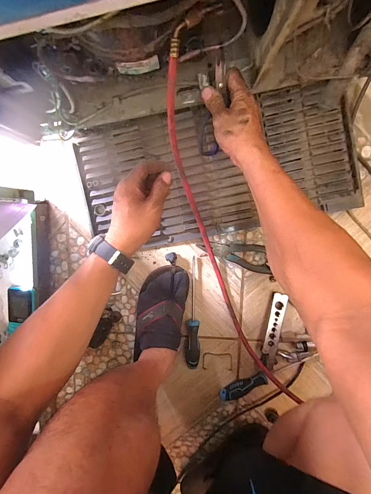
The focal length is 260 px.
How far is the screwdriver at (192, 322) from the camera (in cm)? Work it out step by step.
Edge pixels: (193, 256), (193, 369)
True span parallel to the image plane ≈ 25.4 cm
Apparent span = 369 − 256 = 113 px
Depth = focal length × true span ÷ apparent span = 260 × 25.4 ÷ 113 = 58.4 cm
